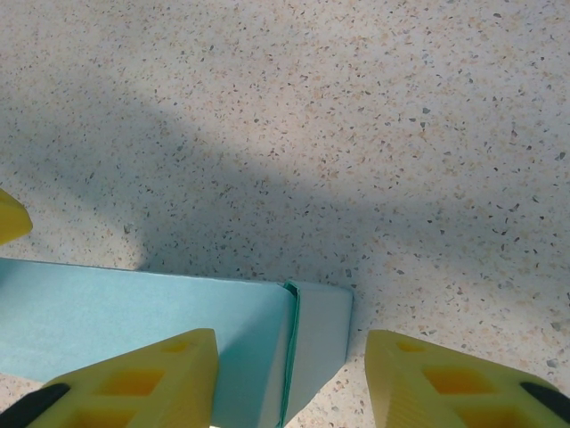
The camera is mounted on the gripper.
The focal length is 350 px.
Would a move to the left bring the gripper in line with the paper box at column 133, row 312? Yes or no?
Yes

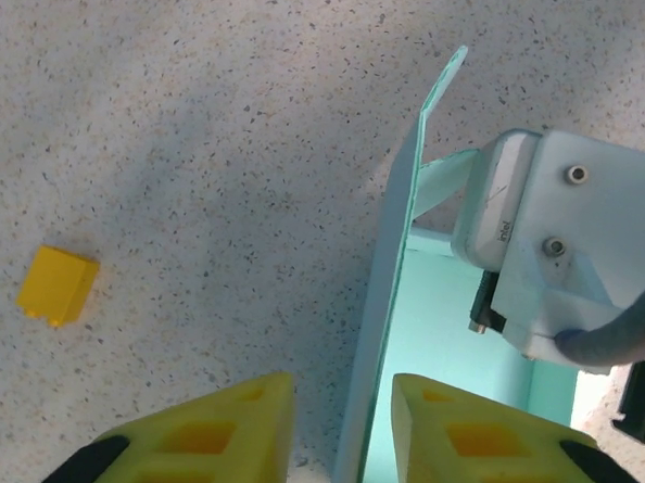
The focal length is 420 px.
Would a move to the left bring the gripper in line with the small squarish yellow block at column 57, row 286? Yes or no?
Yes

